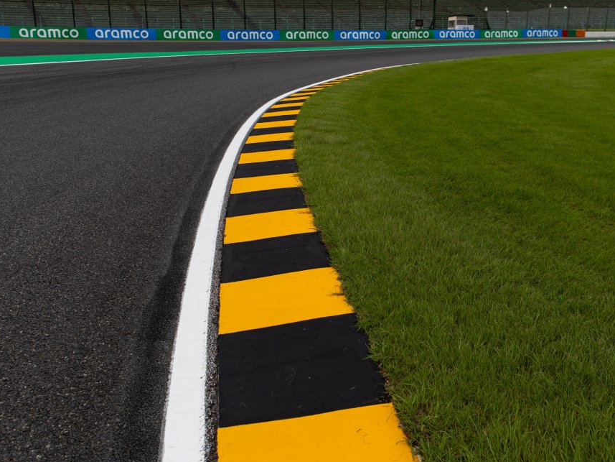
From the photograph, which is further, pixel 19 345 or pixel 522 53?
pixel 522 53

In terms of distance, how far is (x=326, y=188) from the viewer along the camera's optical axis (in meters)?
4.30

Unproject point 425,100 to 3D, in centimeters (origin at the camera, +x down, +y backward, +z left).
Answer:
(-214, -899, -194)

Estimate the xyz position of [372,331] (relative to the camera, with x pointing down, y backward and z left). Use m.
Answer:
(0.42, -2.32, -0.27)

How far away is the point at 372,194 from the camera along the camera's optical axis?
4124 mm

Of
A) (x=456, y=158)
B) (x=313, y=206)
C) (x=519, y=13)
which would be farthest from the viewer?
(x=519, y=13)

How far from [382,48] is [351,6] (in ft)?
88.0

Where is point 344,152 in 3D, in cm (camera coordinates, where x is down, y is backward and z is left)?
(-79, -553, -38)

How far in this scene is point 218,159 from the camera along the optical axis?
542 cm

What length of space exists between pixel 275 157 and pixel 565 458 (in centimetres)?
435

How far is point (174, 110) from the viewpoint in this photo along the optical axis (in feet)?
26.0

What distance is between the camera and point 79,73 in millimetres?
11754

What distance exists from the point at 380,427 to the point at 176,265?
1.61 metres

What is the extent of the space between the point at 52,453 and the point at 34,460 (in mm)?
52

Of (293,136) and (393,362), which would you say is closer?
(393,362)

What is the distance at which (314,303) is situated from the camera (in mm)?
2676

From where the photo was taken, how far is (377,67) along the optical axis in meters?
16.1

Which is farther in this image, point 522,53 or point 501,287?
point 522,53

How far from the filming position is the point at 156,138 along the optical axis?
6092 millimetres

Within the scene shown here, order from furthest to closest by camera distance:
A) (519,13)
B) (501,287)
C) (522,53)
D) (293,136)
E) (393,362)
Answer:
(519,13)
(522,53)
(293,136)
(501,287)
(393,362)

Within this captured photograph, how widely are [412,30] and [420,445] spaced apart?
43.1m

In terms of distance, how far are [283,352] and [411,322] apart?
557 millimetres

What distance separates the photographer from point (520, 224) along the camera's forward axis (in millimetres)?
3536
